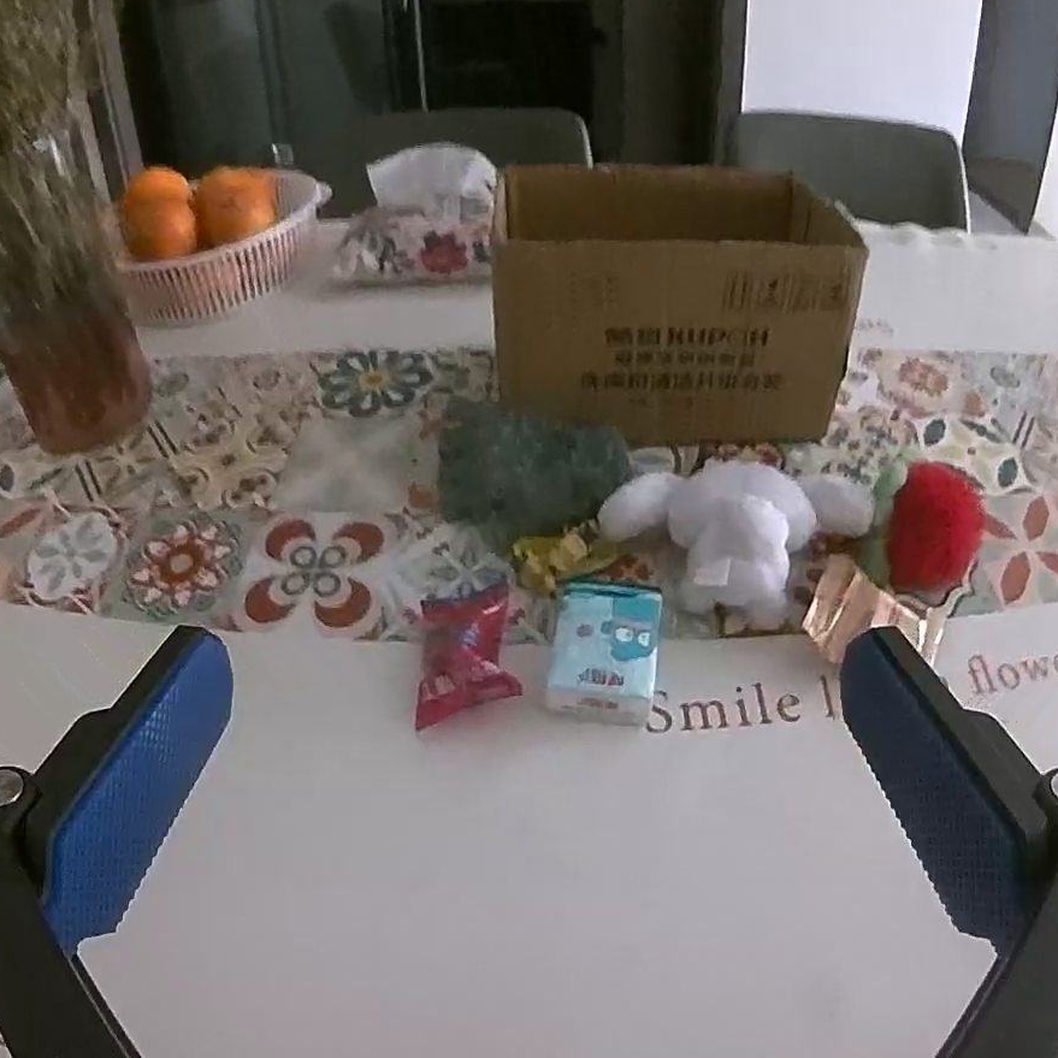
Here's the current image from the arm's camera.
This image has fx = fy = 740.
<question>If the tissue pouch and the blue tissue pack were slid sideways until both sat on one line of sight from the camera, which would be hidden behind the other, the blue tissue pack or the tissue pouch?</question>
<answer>the tissue pouch</answer>
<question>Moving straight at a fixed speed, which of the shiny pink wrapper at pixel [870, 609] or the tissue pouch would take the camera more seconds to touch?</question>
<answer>the tissue pouch</answer>
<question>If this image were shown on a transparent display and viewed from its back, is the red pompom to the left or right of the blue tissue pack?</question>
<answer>left</answer>
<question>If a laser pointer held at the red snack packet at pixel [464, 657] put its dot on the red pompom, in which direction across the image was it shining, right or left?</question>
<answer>right</answer>
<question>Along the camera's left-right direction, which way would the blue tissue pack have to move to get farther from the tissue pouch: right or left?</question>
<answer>right</answer>
